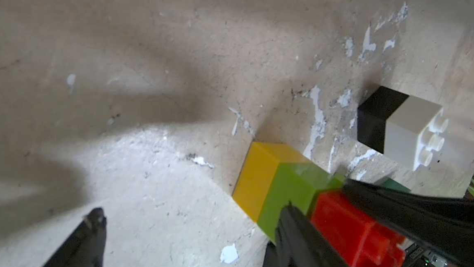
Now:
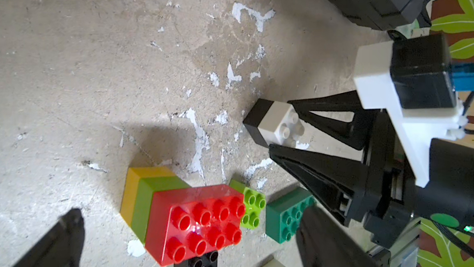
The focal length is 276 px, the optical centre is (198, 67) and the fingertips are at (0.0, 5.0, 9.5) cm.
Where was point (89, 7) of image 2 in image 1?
out of view
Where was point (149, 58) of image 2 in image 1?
[286, 10]
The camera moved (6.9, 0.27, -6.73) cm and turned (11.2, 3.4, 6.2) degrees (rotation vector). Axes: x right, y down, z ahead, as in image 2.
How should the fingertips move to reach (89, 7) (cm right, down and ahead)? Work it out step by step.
Match in image 1: out of view, so can't triangulate
Depth ≈ 17.7 cm
Right of the camera ≈ -7.0 cm
Down from the camera ≈ -3.6 cm
Offset = (right, down, depth) − fingertips = (-7.0, -3.6, 17.7) − (0.0, 5.0, 9.5) = (-7.0, -8.6, 8.2) cm
Between the fingers? no
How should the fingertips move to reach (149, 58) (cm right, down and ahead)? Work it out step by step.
Match in image 1: (286, 10)
Lens distortion: small
Without the rotation = (286, 10) rotated by (-11.2, -3.4, -6.2) degrees = (263, 57)
Disparity in x = 263 − 149 = 114 px
Pixels from centre = 263 − 198 = 65 px
Depth = (focal length × move right − pixels from centre × move ahead) ÷ disparity = (276 × 6.9 − 65 × (-6.73)) ÷ 114 = (1904.4 − (-437.45)) ÷ 114 = 2341.85 ÷ 114 = 20.5 cm
Right of the camera = (x − centre x) × depth ÷ focal length = (149 − 198) × 20.5 ÷ 276 = -3.6 cm
Down from the camera = (y − centre y) × depth ÷ focal length = (58 − 67) × 20.5 ÷ 276 = -0.7 cm
Offset = (right, down, depth) − fingertips = (-3.6, -0.7, 20.5) − (0.0, 5.0, 9.5) = (-3.6, -5.7, 11.0) cm
Between the fingers? no
